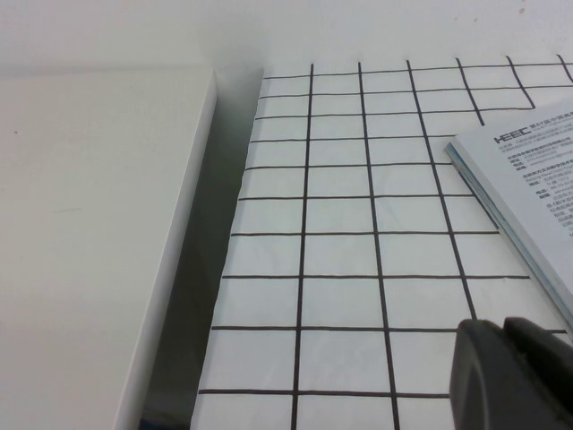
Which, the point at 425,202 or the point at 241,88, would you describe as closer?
the point at 425,202

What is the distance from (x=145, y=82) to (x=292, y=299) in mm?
366

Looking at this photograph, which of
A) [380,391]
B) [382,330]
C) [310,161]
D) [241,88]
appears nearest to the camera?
[380,391]

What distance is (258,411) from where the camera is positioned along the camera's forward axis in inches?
10.68

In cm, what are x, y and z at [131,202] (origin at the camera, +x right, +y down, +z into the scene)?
(-12.2, -1.1, 42.0)

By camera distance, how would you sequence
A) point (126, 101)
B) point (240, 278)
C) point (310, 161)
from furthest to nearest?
point (126, 101) > point (310, 161) > point (240, 278)

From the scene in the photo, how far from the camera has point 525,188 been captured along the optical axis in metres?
0.394

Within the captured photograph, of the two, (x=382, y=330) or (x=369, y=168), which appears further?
(x=369, y=168)

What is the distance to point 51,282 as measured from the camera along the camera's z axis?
357 mm

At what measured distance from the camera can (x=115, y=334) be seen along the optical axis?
0.317 m

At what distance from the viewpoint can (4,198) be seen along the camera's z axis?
0.438 meters

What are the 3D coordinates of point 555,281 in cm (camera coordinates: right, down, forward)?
(15.9, 3.8, 32.2)

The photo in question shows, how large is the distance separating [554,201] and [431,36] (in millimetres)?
261

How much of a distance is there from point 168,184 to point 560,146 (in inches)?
12.41

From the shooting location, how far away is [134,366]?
0.300 metres

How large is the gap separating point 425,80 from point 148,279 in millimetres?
350

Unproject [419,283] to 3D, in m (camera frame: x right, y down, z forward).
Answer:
(0.081, 0.041, 0.330)

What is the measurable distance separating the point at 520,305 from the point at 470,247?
53 millimetres

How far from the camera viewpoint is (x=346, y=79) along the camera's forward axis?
1.839ft

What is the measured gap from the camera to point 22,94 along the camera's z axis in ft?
1.936

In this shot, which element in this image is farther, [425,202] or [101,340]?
[425,202]

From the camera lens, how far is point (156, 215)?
40.5cm

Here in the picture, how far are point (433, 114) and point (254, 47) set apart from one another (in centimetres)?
21.7
